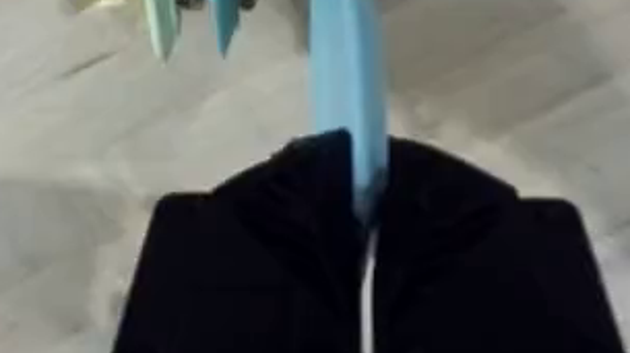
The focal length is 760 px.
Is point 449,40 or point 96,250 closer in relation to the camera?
point 449,40

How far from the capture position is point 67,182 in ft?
1.408

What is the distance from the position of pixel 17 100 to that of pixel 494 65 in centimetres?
25.6

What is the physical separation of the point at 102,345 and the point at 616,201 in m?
0.313

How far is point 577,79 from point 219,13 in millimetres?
215

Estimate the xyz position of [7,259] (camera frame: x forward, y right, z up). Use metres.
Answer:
(0.448, -0.174, -0.046)

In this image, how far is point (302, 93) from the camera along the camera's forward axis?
0.407 m

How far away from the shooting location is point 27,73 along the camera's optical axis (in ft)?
1.329

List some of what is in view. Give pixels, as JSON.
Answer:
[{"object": "light blue plate", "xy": [348, 48]}]

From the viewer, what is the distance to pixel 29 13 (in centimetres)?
39.3

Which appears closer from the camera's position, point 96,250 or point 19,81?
point 19,81

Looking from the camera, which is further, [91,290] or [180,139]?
[91,290]

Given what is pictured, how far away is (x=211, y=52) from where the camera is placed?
39.9cm

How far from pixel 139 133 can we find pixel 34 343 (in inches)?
5.90

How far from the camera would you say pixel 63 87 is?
1.338 ft

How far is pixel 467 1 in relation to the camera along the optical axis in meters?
0.386

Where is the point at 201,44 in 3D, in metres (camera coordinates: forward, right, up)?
(0.398, -0.060, 0.070)

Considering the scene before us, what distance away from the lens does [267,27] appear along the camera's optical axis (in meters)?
0.394
